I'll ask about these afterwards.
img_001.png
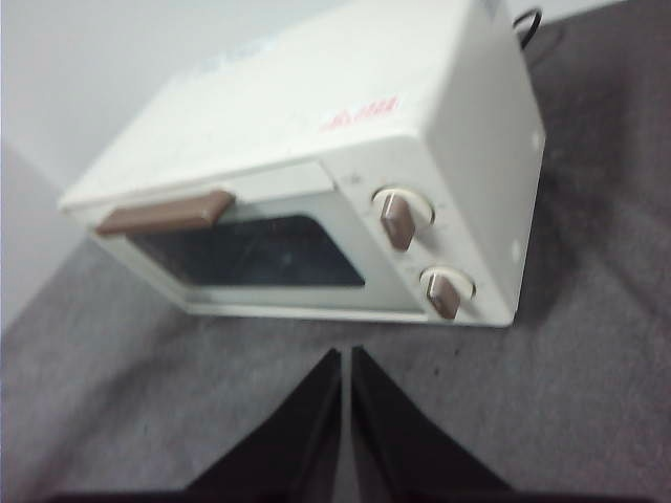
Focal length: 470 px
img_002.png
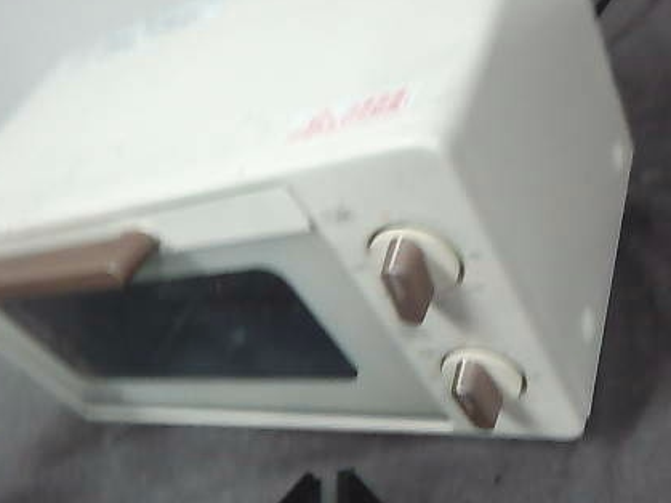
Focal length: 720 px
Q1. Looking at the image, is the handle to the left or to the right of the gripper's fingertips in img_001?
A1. Left

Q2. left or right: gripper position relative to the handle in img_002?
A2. Right

